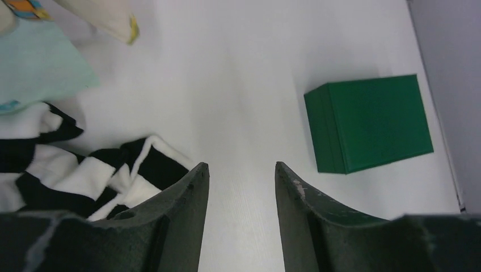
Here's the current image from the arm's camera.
The larger green box is at a depth of 0.460 m.
End to end, the larger green box spans about 0.237 m.
From the lens, the cloth located at (x=97, y=184) is about 0.327 m away.
The larger green box is approximately 0.165 m in width.
